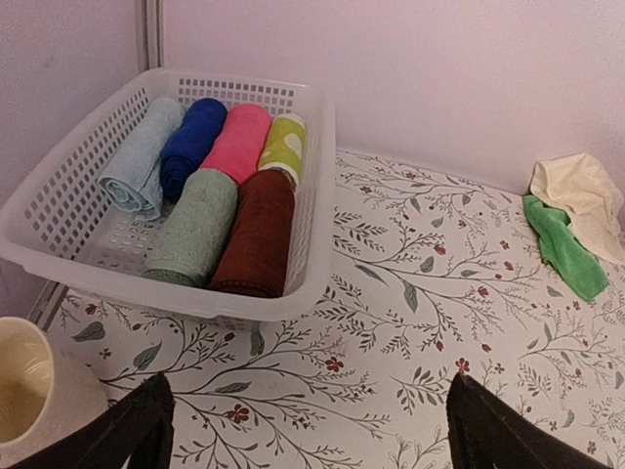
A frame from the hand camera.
(1) Give me the direct distance from pixel (562, 112) to pixel (198, 171). In centimetres, please. A rough figure will do. Return JSON.
Solution: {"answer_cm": 55}
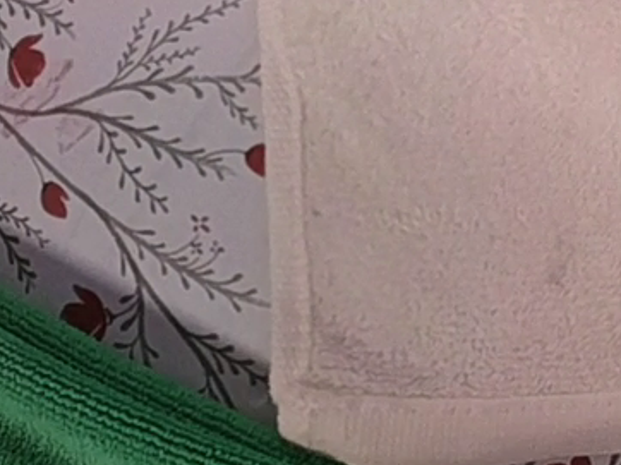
(2) Give me the direct distance from pixel (57, 373) to pixel (69, 170). In centimetres, please. A rough figure will do. Return JSON.
Solution: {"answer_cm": 4}
